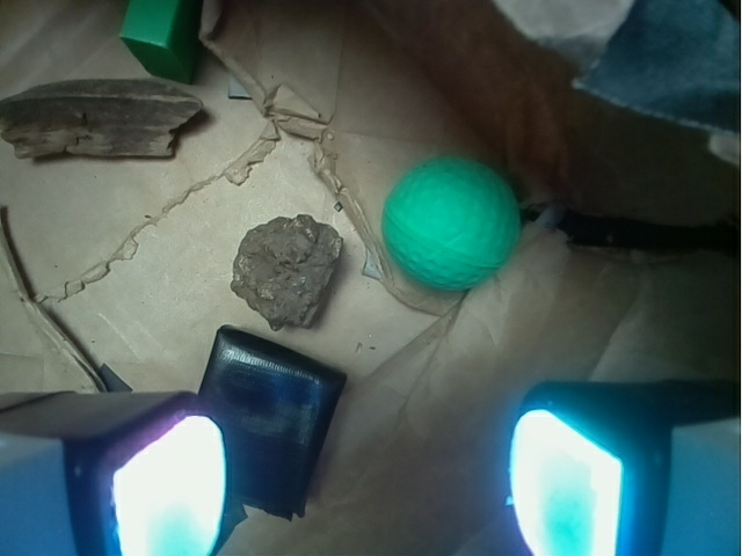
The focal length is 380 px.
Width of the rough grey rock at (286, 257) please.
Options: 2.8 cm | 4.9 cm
2.8 cm

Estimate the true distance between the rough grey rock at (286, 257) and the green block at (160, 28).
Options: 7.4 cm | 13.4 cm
7.4 cm

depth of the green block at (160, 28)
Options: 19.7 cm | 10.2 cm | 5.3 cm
10.2 cm

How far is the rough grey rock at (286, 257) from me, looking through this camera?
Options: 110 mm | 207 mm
110 mm

